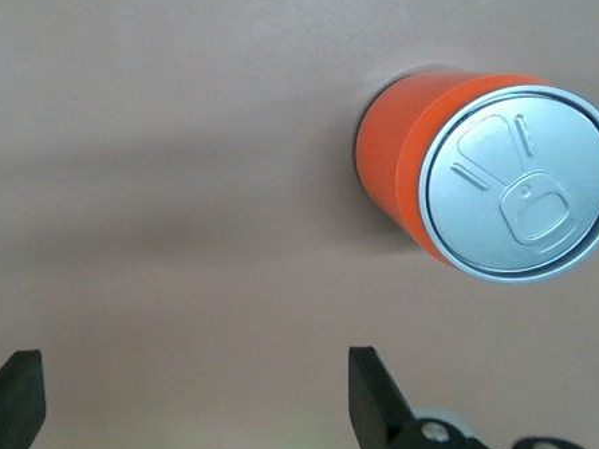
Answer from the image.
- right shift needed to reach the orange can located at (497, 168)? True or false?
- true
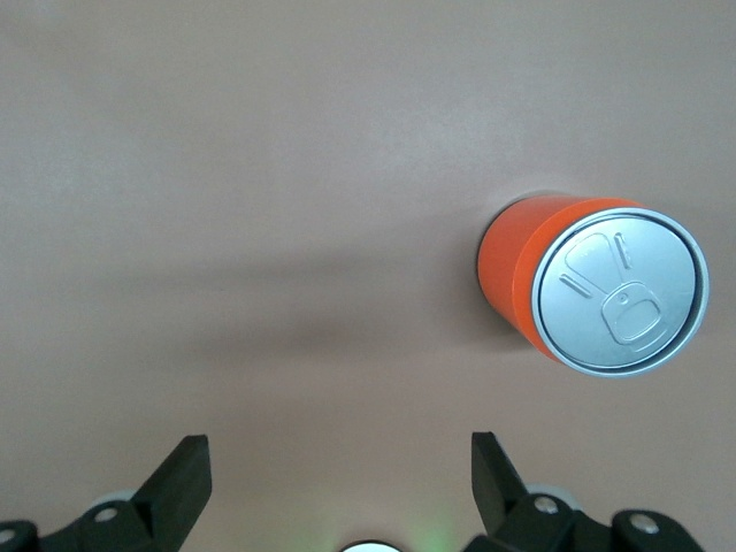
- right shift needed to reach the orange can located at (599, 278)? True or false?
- true
